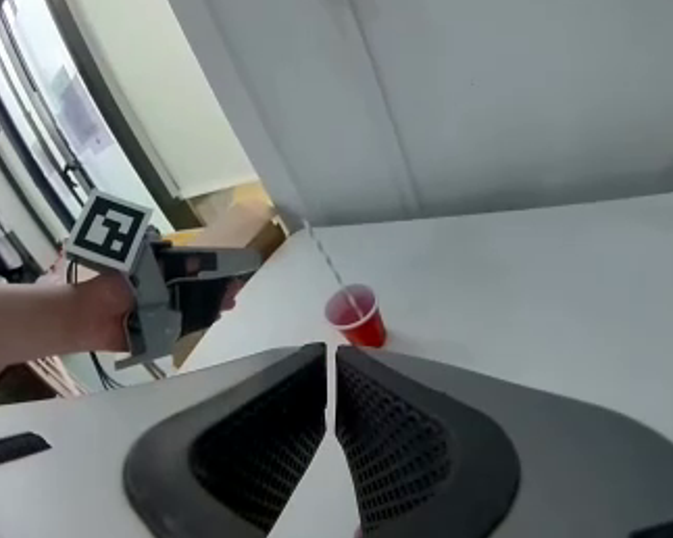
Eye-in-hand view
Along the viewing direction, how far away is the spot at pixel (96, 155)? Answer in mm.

Depth: 1417 millimetres.

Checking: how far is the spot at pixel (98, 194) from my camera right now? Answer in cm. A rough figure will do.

24 centimetres or so.

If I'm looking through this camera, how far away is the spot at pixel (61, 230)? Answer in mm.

2355 millimetres, roughly.

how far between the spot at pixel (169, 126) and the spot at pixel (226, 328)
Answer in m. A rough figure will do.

The distance is about 1.02 metres.

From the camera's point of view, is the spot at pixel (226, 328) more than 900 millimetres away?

no

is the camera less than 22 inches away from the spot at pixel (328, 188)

no

